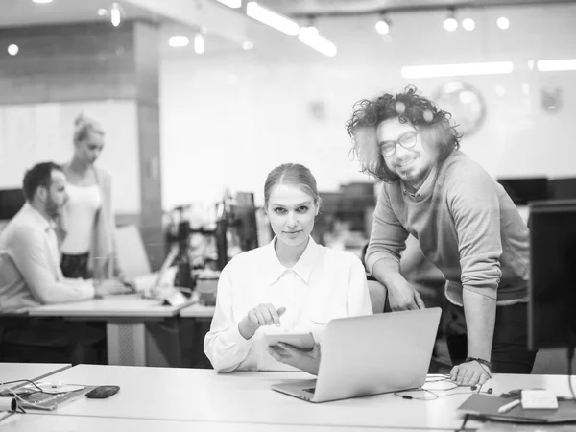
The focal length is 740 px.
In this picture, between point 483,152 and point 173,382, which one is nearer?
point 173,382

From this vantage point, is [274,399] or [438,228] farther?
[438,228]

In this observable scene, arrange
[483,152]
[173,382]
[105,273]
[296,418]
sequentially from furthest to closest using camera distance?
[105,273] > [483,152] > [173,382] > [296,418]

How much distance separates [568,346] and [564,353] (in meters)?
2.16

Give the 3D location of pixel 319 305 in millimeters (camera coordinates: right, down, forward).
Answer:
(114, 329, 2721)

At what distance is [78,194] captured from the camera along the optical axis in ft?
16.6

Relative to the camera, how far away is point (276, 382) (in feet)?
7.94

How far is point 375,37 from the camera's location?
4469 millimetres

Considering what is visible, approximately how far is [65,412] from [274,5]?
3189 mm

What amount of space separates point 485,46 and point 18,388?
3.13m

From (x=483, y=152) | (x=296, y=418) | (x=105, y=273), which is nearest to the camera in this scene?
(x=296, y=418)

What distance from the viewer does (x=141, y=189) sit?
5.85 meters

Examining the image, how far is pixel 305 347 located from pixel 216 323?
0.49m

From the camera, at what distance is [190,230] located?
4.97 meters

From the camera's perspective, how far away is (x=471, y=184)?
3.24 meters

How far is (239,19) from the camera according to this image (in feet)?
15.5

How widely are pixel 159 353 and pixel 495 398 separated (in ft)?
8.77

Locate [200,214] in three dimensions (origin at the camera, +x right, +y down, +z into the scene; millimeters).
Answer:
(-588, -10, 4969)

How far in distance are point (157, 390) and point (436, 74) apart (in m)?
2.64

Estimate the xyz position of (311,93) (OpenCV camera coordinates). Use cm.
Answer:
(15, -77, 468)

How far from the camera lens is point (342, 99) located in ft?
14.7

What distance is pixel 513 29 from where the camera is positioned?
426 cm
